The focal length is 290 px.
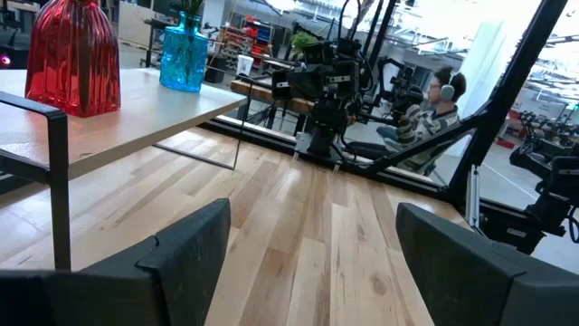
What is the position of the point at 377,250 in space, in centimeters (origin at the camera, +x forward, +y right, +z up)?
(45.7, 13.5, -13.3)

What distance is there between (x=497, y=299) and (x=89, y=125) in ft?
0.915

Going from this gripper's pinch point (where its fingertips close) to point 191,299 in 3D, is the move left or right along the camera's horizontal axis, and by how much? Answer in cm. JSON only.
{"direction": "left", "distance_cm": 3.6}

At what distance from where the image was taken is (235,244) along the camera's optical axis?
0.384 metres

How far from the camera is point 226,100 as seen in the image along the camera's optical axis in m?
0.464

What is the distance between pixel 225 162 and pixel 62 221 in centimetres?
43.7

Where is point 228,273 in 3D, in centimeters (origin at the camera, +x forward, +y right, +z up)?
(33.2, -7.2, -12.3)

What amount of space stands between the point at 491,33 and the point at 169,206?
4.099m

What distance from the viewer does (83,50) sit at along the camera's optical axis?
0.768 feet

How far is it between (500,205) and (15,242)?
3.226ft

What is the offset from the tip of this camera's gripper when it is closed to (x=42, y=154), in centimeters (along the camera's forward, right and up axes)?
(6.8, -16.3, 2.6)

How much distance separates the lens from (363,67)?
0.632 m

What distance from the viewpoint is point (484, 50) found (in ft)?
11.018

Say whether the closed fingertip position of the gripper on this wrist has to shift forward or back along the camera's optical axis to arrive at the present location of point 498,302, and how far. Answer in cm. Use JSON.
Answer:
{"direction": "back", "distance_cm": 4.7}

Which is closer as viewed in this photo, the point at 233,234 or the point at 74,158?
the point at 74,158

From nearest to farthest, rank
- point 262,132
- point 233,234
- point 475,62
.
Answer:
point 233,234 → point 262,132 → point 475,62

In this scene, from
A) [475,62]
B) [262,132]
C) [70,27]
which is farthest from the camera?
[475,62]

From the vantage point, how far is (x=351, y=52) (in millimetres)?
615

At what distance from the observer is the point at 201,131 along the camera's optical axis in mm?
754

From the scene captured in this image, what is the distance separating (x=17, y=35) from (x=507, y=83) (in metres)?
3.864

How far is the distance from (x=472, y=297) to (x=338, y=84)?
0.526 meters

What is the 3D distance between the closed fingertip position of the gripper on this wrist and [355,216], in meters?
0.453

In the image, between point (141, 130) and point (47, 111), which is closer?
point (47, 111)

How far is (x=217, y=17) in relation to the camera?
475.2cm

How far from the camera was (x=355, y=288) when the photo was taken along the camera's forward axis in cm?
36.3

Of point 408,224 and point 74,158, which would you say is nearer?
point 408,224

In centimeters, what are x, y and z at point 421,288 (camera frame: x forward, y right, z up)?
(9.1, 4.1, -3.8)
